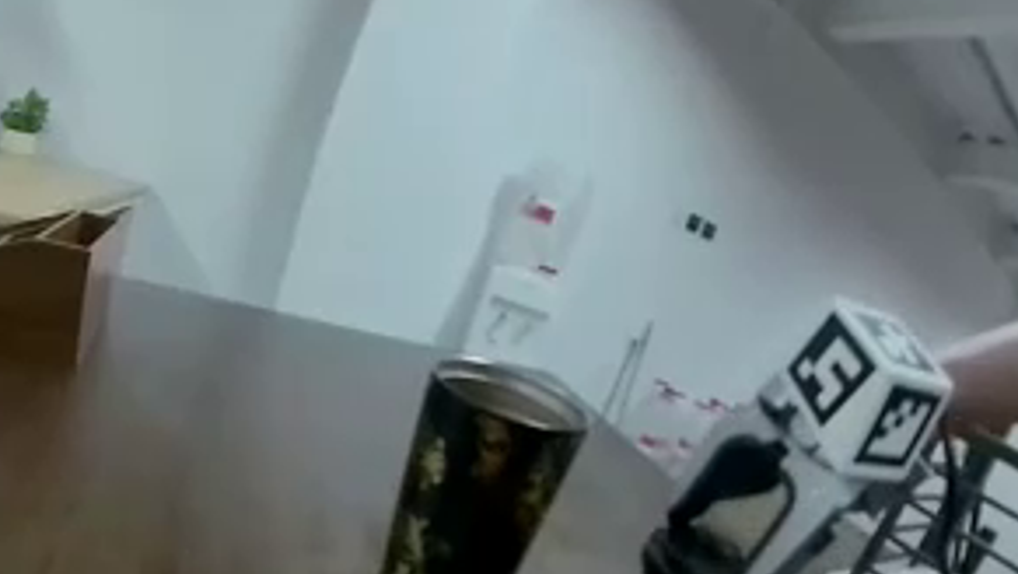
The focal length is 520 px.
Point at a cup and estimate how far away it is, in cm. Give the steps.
Position in the image: (474, 512)
Edges: (399, 493), (527, 551)
Apparent span = sqrt((527 - 399)**2 + (551 - 493)**2) = 141 px
Physical span ~ 6.9 cm
Depth = focal length * physical span / apparent span = 520 * 6.9 / 141 = 25.4 cm
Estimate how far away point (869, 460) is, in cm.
26.2
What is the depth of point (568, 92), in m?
2.051
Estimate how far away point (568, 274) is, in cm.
237.0
